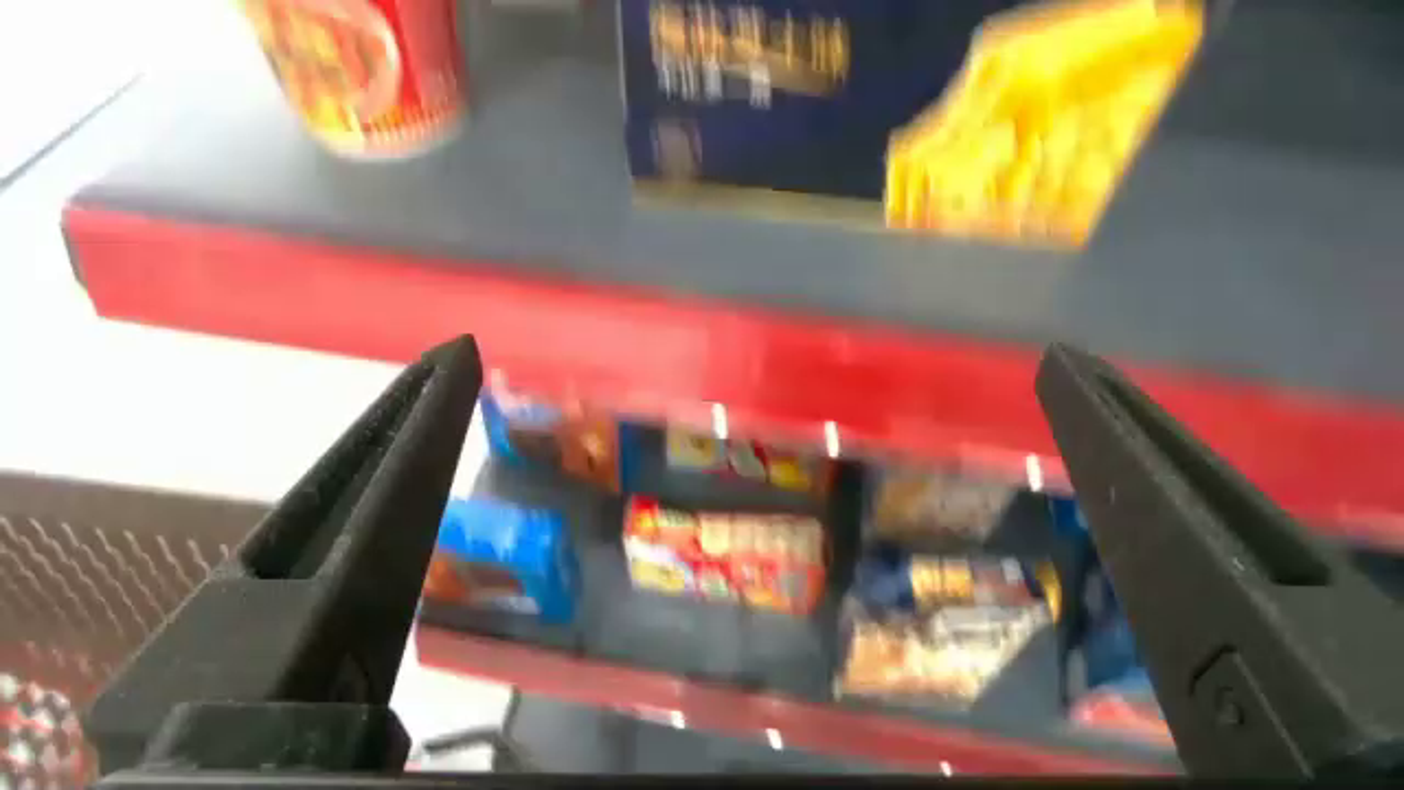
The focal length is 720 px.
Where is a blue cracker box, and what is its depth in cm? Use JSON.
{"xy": [880, 99], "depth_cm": 21.8}
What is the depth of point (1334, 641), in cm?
7.0
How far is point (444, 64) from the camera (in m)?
0.26
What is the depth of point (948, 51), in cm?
20.4
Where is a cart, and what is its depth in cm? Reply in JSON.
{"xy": [53, 637], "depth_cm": 27.9}
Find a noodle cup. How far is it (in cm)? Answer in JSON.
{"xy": [360, 64], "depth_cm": 24.0}
